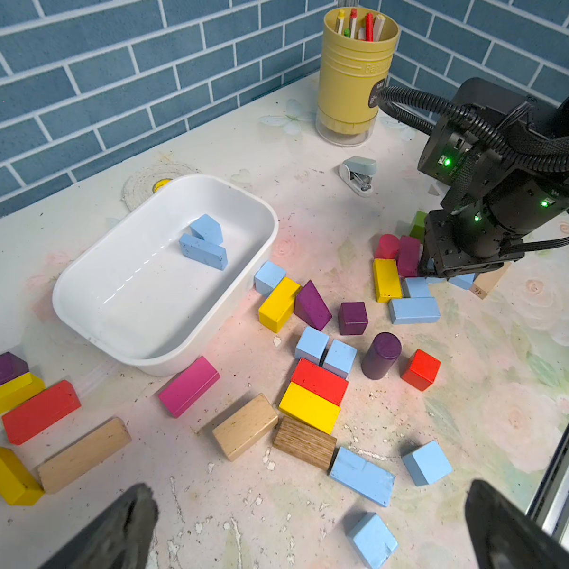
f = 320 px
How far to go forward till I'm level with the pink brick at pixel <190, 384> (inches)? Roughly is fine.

Roughly 8 inches.

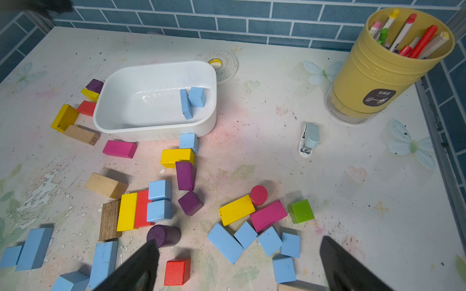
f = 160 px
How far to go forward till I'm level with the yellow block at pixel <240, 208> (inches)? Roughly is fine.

Roughly 6 inches.

